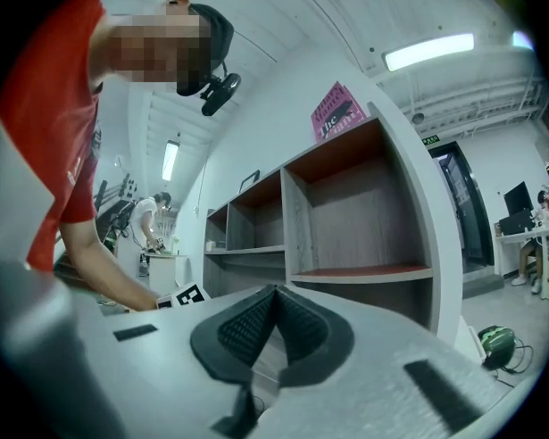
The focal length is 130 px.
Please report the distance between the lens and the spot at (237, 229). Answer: 544 mm
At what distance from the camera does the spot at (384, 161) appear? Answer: 263 mm
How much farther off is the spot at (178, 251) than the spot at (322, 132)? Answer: 1536 mm
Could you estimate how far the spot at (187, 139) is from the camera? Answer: 1858 mm
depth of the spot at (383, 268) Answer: 207 mm
